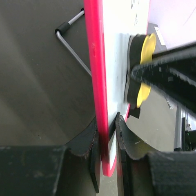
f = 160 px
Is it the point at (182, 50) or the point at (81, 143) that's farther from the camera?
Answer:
point at (182, 50)
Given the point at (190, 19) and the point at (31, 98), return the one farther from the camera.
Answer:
point at (190, 19)
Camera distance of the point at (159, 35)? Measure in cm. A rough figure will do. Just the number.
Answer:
65
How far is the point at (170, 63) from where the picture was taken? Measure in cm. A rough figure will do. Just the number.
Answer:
13
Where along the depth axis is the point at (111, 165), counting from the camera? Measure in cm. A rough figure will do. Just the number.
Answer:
13
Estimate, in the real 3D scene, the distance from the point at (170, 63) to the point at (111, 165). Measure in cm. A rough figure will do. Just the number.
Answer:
10
